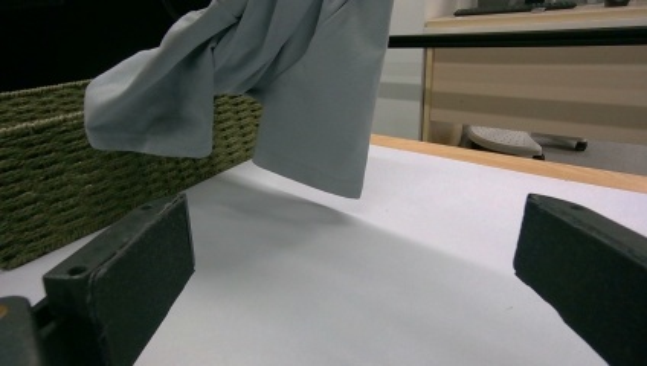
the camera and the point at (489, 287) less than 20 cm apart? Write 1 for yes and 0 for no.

0

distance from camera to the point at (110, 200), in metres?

about 0.352 m

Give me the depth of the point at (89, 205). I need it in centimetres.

about 33.7 cm

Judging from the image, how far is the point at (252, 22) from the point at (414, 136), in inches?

about 52.5 in

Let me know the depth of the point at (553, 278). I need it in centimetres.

about 8.2 cm

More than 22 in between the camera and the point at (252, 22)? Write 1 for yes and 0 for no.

0

